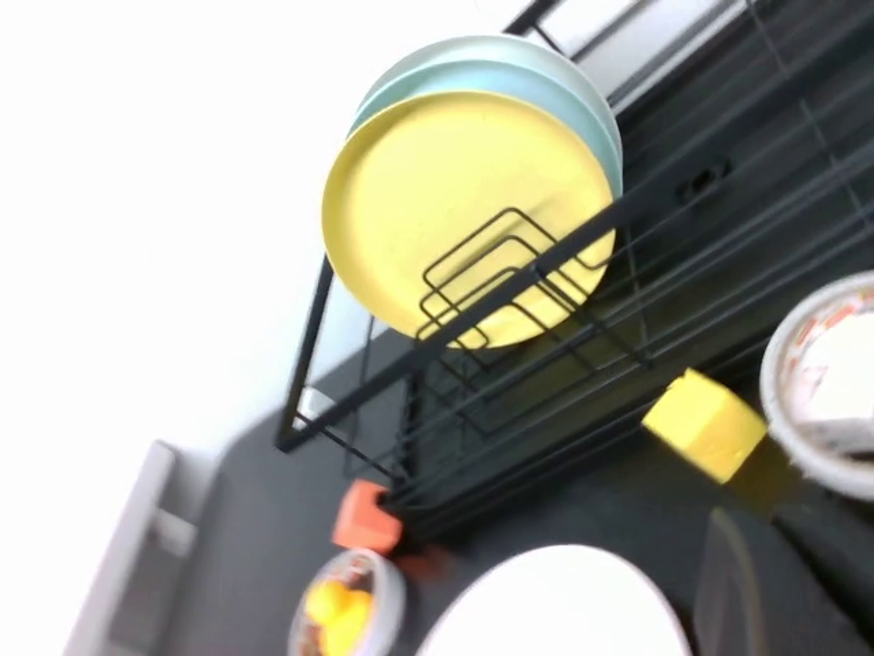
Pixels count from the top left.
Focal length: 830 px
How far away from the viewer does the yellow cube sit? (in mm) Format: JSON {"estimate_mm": 421}
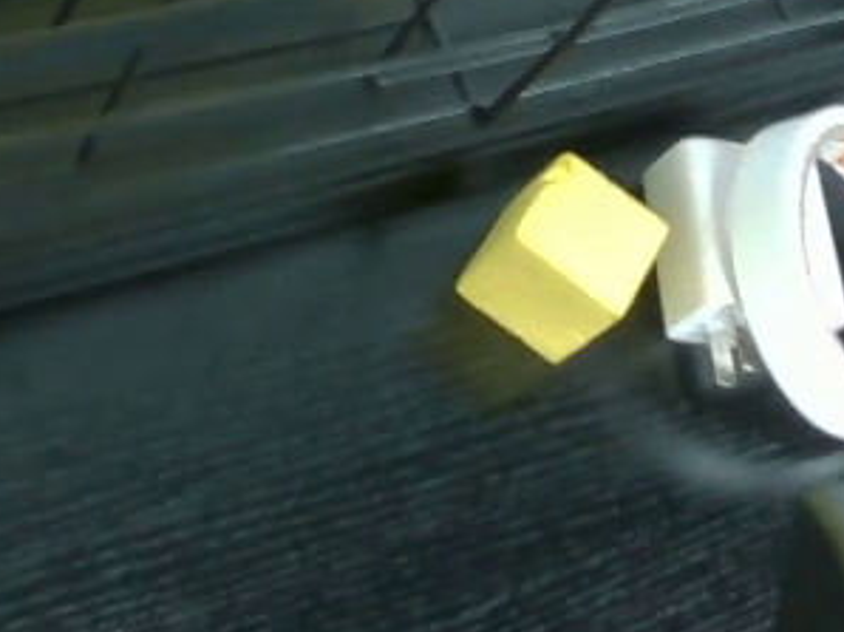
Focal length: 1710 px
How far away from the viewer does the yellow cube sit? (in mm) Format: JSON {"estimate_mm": 466}
